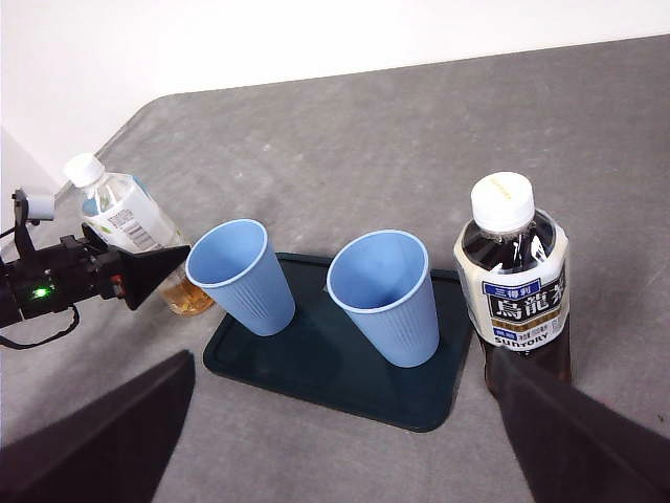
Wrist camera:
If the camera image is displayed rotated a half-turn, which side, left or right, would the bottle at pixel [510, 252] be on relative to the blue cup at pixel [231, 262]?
left
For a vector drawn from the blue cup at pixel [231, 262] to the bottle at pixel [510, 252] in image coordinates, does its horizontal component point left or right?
right
